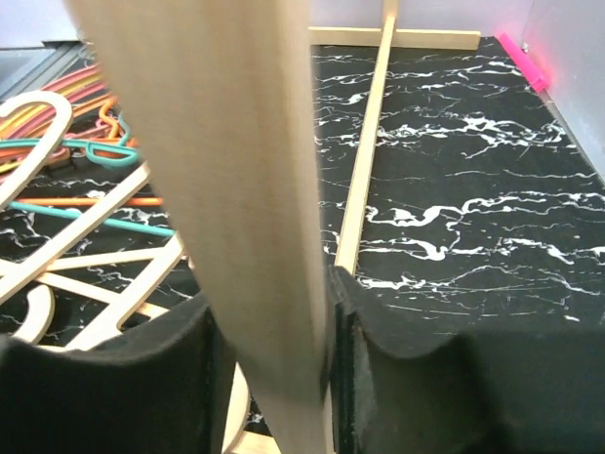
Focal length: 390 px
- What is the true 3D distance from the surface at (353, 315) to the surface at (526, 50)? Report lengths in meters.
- ~0.661 m
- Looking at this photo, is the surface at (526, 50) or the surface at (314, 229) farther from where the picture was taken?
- The surface at (526, 50)
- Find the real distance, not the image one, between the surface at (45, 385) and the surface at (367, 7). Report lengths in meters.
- ~0.679 m
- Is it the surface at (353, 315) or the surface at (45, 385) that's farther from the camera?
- The surface at (353, 315)
